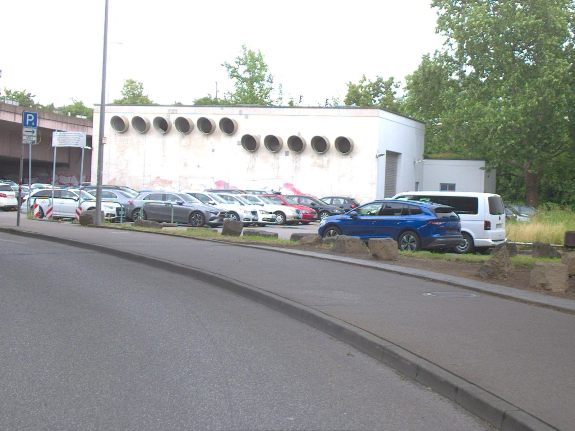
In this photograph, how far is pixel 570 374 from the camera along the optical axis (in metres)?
9.29

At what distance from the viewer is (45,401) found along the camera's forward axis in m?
8.67

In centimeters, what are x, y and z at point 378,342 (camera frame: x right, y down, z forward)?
(82, 113, 1111)

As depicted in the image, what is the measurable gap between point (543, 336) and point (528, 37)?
228ft

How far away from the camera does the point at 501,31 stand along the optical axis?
257ft

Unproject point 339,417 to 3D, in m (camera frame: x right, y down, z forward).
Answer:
(0.34, 1.33, 8.19)

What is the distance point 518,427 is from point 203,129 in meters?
70.4

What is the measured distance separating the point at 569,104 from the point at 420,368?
70.2 m

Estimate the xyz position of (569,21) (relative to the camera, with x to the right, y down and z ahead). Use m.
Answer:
(17.78, -12.19, 77.68)

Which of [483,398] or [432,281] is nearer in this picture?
[483,398]

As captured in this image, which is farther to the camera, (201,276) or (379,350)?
(201,276)

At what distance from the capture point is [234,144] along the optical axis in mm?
76782

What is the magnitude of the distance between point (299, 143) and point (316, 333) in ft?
206

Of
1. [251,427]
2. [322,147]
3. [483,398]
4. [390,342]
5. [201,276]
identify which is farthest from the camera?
[322,147]

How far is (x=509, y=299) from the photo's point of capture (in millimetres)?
15480

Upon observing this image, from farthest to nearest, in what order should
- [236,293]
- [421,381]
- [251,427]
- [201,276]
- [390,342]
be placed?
1. [201,276]
2. [236,293]
3. [390,342]
4. [421,381]
5. [251,427]

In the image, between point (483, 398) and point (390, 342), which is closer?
point (483, 398)

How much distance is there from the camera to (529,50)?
79.1 m

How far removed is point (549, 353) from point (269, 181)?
65.8 metres

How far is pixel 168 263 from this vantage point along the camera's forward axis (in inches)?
868

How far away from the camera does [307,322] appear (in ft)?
44.3

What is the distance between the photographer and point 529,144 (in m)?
79.5

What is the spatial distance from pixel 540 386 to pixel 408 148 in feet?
228
